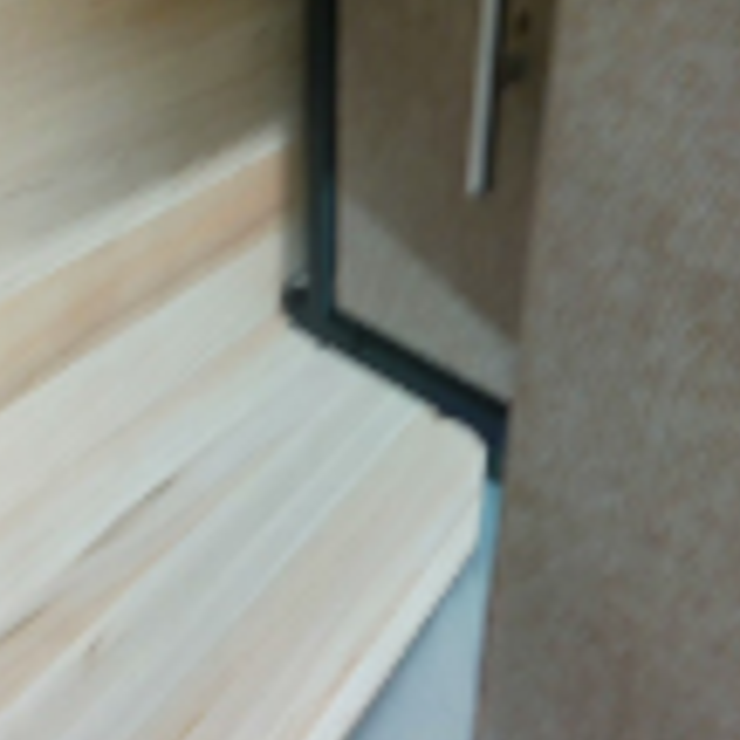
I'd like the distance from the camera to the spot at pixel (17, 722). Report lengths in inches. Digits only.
15.9
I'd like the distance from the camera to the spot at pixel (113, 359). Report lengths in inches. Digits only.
16.1
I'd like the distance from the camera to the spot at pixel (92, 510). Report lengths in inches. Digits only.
16.4
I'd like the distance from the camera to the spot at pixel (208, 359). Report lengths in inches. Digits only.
18.3
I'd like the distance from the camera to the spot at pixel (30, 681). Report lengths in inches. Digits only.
16.0
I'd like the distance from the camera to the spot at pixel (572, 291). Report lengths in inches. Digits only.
8.3
